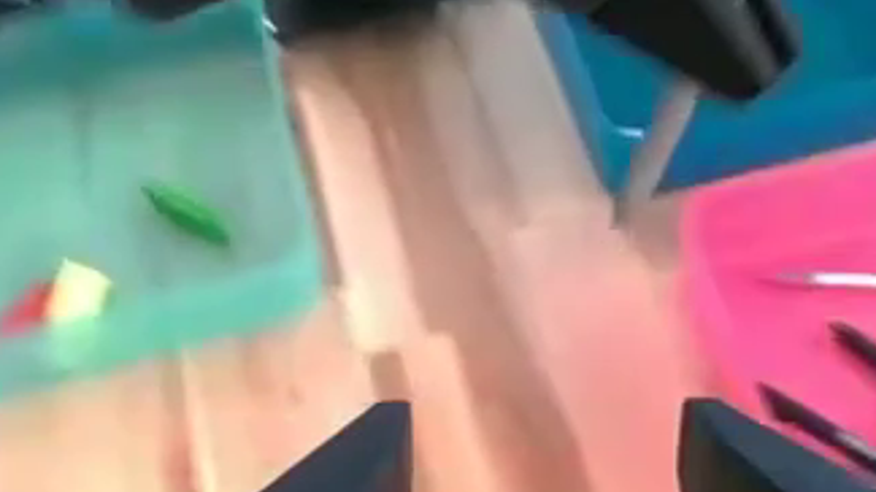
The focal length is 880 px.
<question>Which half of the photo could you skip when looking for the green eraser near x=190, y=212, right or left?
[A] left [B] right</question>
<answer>B</answer>
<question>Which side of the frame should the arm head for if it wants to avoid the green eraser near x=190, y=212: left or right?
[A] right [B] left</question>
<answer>A</answer>
